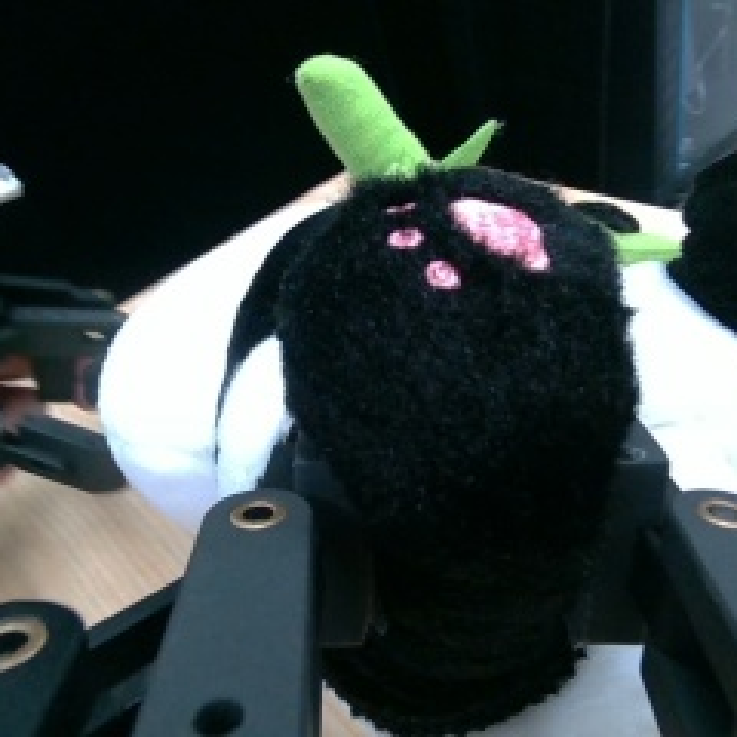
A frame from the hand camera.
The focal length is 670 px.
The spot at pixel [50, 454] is 10.7 centimeters above the table.
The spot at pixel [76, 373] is 8.8 centimeters above the table.
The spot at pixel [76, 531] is 0.0 centimeters above the table.
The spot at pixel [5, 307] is 12.6 centimeters above the table.
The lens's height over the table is 24.9 centimeters.
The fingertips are 17.0 centimeters off the table.
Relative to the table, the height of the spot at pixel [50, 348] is 10.6 centimeters.
